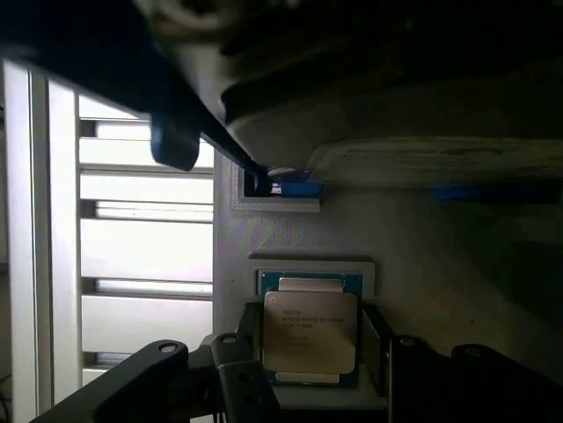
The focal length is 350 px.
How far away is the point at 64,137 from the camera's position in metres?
0.171

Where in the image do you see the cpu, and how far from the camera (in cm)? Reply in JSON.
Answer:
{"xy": [310, 330], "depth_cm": 14.8}

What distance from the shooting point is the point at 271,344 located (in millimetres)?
149

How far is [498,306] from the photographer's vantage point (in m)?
0.163

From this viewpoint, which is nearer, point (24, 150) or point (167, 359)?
point (167, 359)

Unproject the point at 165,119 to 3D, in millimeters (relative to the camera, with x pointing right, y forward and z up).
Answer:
(-11, 33, 9)

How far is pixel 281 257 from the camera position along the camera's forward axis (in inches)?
6.46

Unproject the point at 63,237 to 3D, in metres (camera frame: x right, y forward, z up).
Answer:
(-0.110, 0.175, -0.011)

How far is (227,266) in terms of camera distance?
0.166 m

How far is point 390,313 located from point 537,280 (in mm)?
65

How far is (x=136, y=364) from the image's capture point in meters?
0.089

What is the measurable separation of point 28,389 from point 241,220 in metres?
0.145

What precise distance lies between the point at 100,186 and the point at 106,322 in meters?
0.070

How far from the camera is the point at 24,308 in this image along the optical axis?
176 millimetres

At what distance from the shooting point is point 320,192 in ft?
0.527

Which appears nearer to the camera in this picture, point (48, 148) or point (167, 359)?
point (167, 359)

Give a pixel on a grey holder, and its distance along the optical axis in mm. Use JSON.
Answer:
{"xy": [308, 267], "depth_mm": 156}

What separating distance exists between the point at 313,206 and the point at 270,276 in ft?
0.156

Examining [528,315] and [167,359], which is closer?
[167,359]
